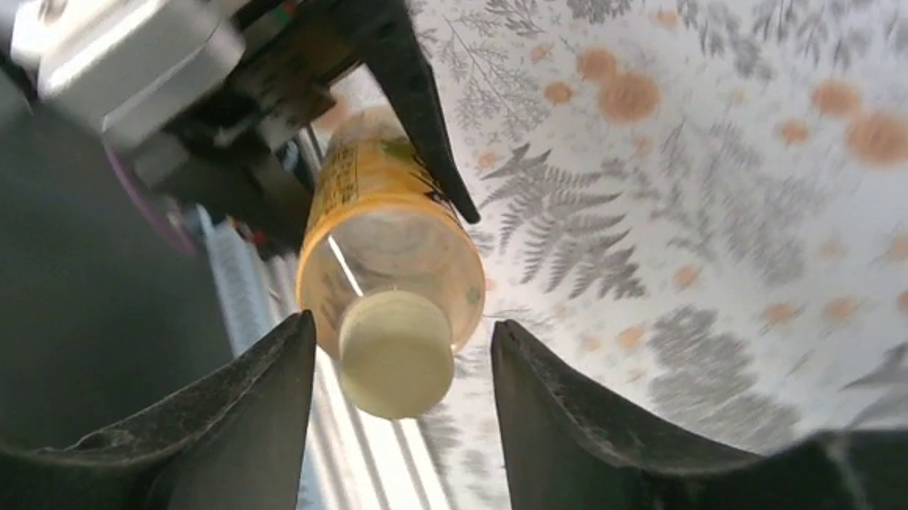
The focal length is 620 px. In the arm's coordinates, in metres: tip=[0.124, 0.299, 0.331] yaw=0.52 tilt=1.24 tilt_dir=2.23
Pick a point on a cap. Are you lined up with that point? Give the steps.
Cap: pixel (395, 352)
Spot straight below the gripper: (408, 333)
Error right in the picture ≈ -0.004 m
Error up in the picture ≈ -0.005 m
Picture right, in the arm's axes = (cos(yaw), sin(yaw)) = (cos(0.52), sin(0.52)) = (0.868, 0.497)
Picture up, in the arm's axes = (-sin(yaw), cos(yaw)) = (-0.497, 0.868)
Move = error right × picture right + error up × picture up = -0.004 × (0.868, 0.497) + (-0.005) × (-0.497, 0.868) = (-0.001, -0.006) m
Target = tip + move = (0.124, 0.299) + (-0.001, -0.006) = (0.123, 0.293) m
Distance to move = √((-0.001)² + (-0.006)²) = 0.006 m
Lined up (within 0.02 m)? 0.006 < 0.02, so yes
